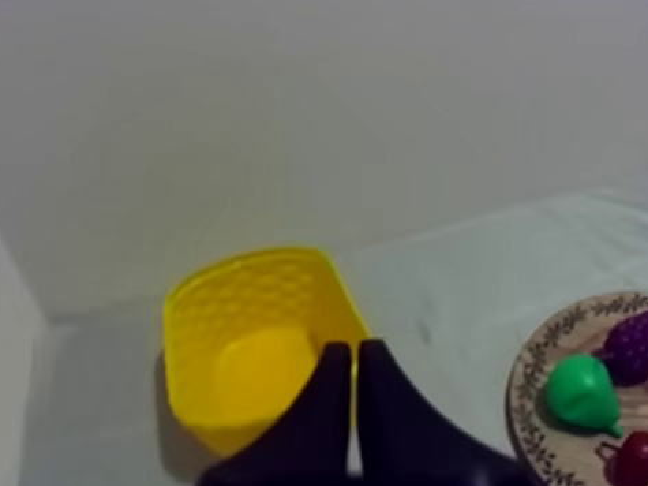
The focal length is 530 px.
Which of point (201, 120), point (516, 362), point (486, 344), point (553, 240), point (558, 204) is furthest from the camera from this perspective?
point (558, 204)

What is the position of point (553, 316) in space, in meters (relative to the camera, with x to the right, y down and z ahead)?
(0.272, 0.086, 0.582)

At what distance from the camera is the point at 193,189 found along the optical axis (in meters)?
0.688

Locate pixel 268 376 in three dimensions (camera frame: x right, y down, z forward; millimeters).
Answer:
(-65, 153, 594)

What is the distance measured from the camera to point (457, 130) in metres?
0.721

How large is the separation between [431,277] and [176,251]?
1.163ft

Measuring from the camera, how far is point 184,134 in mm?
650

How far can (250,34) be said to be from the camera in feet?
1.984

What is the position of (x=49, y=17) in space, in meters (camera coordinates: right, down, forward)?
(-0.334, -0.274, 0.536)

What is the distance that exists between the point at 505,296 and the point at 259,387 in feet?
1.062

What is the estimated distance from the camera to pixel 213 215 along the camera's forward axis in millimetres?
712

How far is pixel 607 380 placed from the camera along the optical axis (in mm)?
442

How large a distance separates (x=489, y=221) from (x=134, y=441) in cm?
58.3

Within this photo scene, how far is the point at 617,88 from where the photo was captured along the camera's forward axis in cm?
73.5

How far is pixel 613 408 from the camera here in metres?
0.437

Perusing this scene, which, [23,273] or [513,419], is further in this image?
[23,273]

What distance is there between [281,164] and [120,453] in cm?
41.7

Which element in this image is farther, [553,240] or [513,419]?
[553,240]

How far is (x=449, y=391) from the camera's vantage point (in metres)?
0.539

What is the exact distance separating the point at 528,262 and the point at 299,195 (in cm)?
32.9

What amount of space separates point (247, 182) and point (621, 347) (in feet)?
1.649

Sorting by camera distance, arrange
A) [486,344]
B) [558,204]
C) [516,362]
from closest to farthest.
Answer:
[516,362]
[486,344]
[558,204]

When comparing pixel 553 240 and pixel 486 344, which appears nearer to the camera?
pixel 486 344
